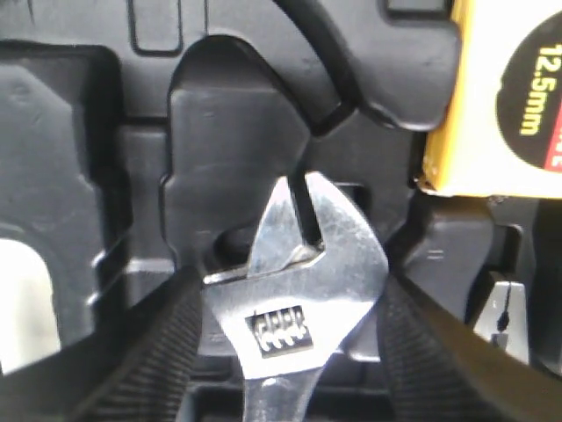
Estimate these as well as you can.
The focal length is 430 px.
What's the z-distance of the spot at pixel (x=159, y=368) from the camera? I need it in mm. Tell me briefly. -> 86 mm.
Tell me the distance from the viewpoint to the spot at pixel (x=285, y=185). I need it in mm. Answer in a sentence. -> The depth is 119 mm.
Estimate the distance that separates the spot at pixel (x=99, y=149) and the spot at pixel (x=454, y=66). I need it in mm. Answer in a sentence. -> I'd say 98 mm.
How far does the camera sit from the spot at pixel (x=154, y=44)? I need it in mm. Answer in a sentence. -> I'd say 132 mm.
What's the distance to the spot at pixel (x=385, y=41) from the camera position? I need it in mm. Tell me briefly. -> Roughly 109 mm.
